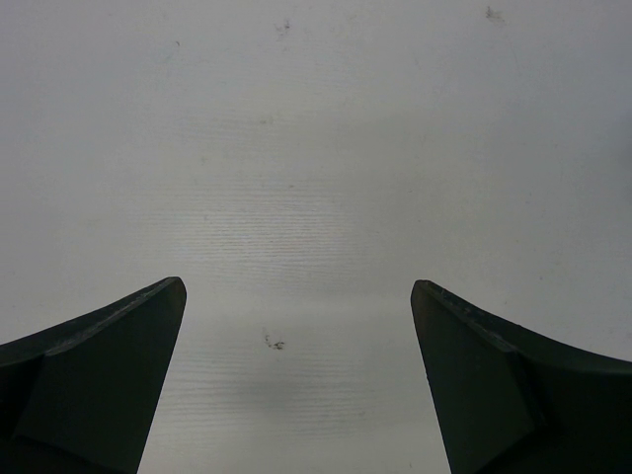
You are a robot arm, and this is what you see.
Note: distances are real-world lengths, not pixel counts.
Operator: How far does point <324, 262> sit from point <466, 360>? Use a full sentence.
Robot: The 3D distance between point <466, 360> and point <324, 262> comes to 218 millimetres.
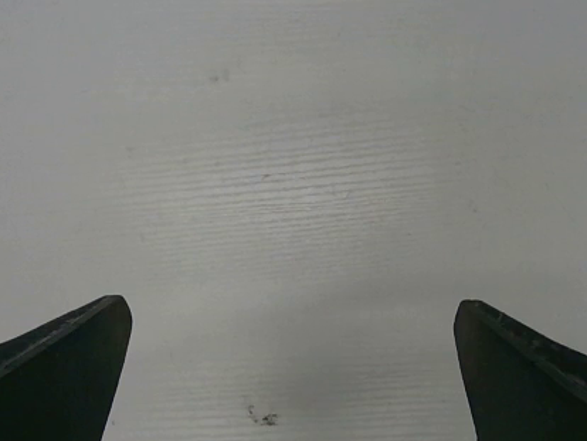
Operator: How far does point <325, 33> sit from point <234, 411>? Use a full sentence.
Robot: The 3D distance between point <234, 411> and point <325, 33> comes to 208 millimetres.
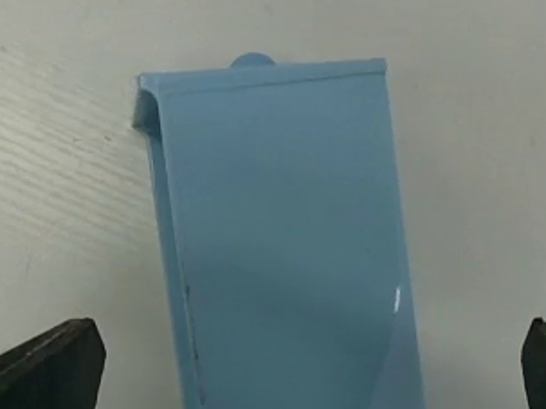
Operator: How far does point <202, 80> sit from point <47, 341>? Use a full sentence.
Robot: The 3D distance between point <47, 341> and point <202, 80> comes to 96 millimetres.
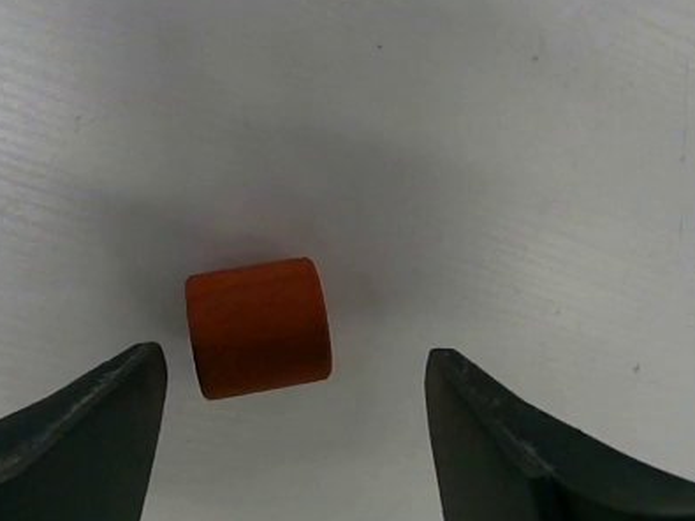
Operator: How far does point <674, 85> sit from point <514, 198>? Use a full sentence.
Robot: The 3D distance between point <514, 198> and point <674, 85> comes to 47 millimetres.
